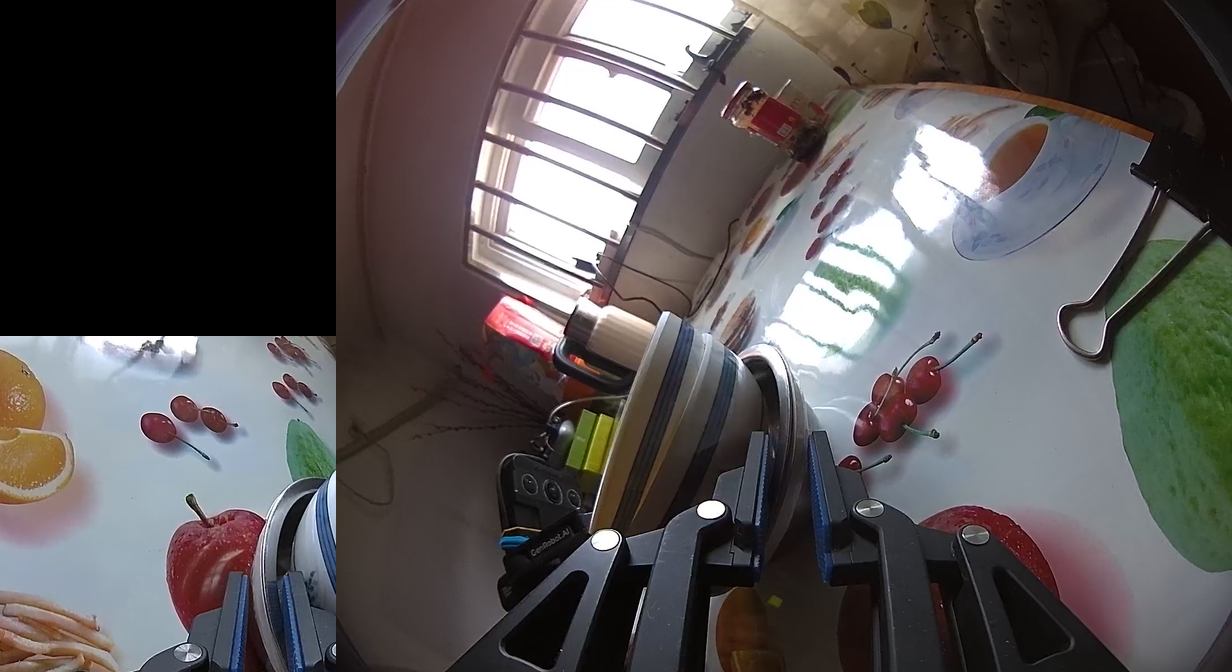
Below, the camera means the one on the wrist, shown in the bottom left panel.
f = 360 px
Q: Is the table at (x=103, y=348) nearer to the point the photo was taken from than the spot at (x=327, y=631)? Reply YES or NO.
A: NO
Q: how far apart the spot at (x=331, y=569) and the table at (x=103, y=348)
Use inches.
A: 6.1 in
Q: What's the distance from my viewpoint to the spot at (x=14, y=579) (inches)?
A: 4.4 in
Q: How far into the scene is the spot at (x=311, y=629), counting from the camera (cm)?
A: 8.2 cm
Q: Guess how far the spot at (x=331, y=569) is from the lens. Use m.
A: 0.100 m
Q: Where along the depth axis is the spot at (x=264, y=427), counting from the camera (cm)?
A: 22.9 cm
